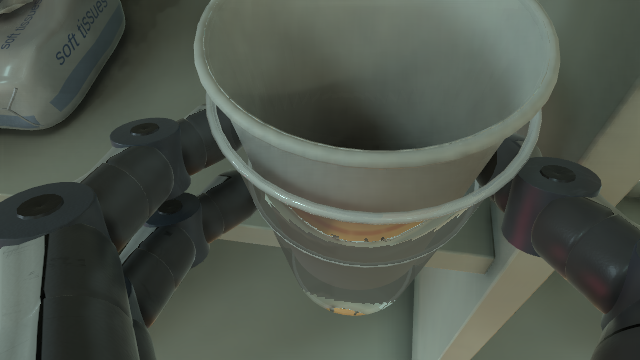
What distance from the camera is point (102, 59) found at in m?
0.29

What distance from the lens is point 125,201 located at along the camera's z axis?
0.276 ft

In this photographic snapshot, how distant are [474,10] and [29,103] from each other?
245mm

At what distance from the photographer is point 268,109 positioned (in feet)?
0.43

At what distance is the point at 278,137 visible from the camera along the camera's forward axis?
7.3cm

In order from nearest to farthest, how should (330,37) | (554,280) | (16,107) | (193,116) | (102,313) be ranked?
(102,313), (193,116), (330,37), (16,107), (554,280)

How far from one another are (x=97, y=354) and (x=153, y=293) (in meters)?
0.05

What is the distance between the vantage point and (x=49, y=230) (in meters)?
0.07

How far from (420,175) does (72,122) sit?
26.2cm

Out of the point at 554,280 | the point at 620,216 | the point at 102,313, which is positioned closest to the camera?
the point at 102,313

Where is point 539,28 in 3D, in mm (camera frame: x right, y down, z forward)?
(47, -32, 90)

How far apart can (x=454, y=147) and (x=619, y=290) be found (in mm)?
43

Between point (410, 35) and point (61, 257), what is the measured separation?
10.7 centimetres

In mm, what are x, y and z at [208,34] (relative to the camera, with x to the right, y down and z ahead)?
(-24, -32, 92)

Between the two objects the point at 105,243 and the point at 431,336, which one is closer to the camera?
the point at 105,243

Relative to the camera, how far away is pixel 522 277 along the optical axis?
19.5 cm

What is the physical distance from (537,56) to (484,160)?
0.083 ft

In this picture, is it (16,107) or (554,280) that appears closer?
(16,107)

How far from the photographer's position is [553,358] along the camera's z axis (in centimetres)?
45.5

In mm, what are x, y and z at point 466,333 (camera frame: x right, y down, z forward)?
(91, 95, 263)

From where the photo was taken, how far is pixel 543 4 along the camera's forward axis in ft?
0.59

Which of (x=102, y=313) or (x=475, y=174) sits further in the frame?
(x=475, y=174)

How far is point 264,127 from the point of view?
0.242 feet
